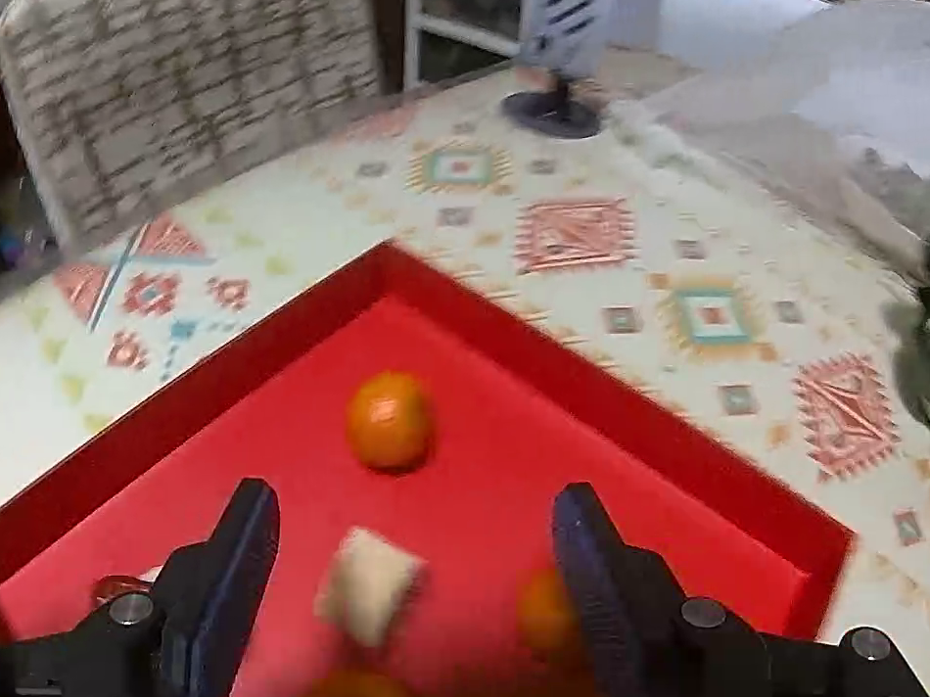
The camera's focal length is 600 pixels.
Q: Give your best guess for how wide the small orange at pixel (386, 413) is.
A: Probably around 3.0 cm.
Q: which of the small orange at pixel (386, 413) and the tray does the camera see from farther away
A: That would be the tray.
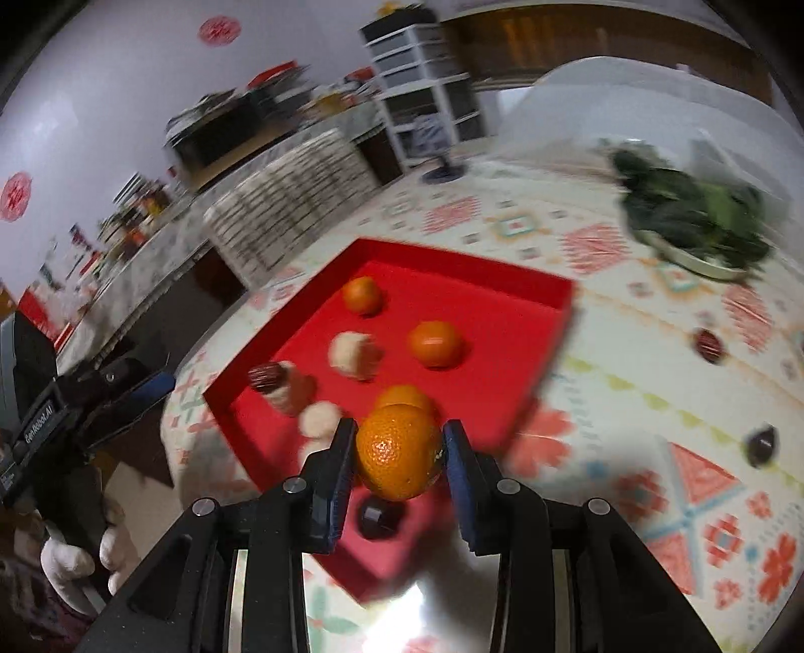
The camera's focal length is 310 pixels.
Q: which of the small orange at pixel (400, 452) and the red tray does the camera see from farther away
A: That would be the red tray.
